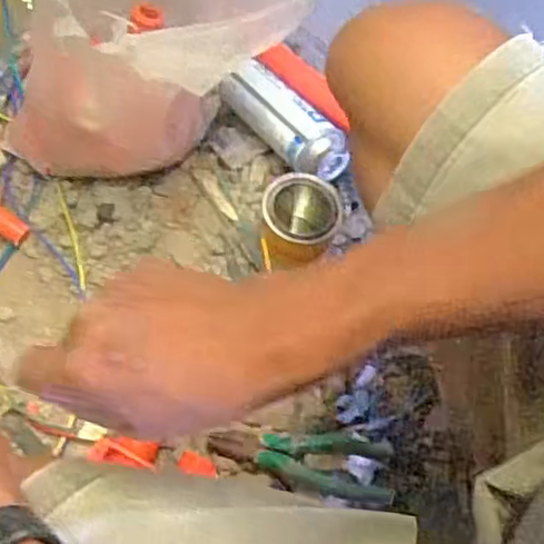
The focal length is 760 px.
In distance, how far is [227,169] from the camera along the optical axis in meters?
0.914

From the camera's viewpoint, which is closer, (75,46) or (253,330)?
(253,330)

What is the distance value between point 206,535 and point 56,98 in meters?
0.487

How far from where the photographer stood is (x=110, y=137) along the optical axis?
789mm

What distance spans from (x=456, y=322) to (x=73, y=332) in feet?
0.591

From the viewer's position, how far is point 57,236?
0.851 m

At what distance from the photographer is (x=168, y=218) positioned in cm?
88.5

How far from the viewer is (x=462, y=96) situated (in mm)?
485

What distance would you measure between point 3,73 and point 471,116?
685 mm

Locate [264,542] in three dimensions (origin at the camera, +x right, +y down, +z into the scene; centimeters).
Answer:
(-0.5, 14.4, 42.3)

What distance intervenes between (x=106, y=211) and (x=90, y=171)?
0.052 m

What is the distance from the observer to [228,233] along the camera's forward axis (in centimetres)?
87.7

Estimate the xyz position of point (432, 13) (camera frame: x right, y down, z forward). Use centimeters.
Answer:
(11.4, -18.5, 53.8)

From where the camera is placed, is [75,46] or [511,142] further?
[75,46]

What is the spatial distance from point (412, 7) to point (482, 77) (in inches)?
3.29

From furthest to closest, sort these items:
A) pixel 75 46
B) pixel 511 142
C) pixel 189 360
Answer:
pixel 75 46 → pixel 511 142 → pixel 189 360

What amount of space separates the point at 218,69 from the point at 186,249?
27.5 cm

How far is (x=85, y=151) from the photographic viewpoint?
811 mm

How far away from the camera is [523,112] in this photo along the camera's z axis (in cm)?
48.6

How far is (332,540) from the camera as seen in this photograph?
0.451 metres

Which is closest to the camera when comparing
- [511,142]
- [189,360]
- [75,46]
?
[189,360]

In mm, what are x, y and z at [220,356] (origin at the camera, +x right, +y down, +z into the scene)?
(-24, 39, 357)
